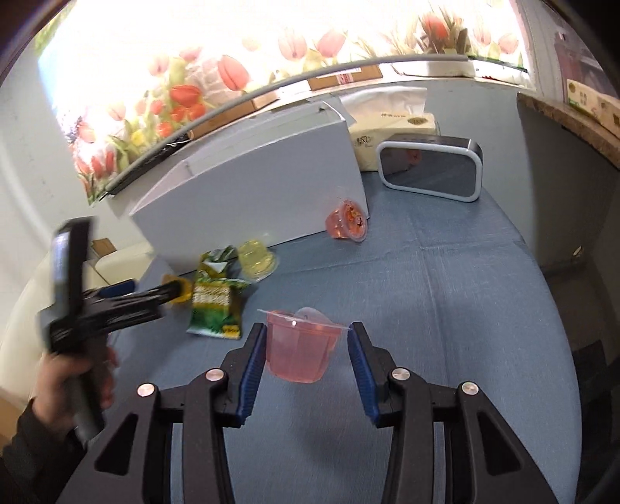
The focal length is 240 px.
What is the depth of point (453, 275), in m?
0.179
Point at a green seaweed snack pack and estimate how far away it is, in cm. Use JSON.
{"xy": [216, 300], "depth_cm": 21.9}
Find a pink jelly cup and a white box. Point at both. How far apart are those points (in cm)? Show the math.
Pink jelly cup: at (347, 221), depth ≈ 23.2 cm
White box: at (270, 181), depth ≈ 22.8 cm
Difference across the image ≈ 8.8 cm
Depth difference = 23.2 − 22.8 = 0.4 cm
Total distance = √(difference across the image² + depth difference²) = √(8.8² + 0.4²) = 8.8 cm
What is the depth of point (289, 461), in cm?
12.1
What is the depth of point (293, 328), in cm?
10.8
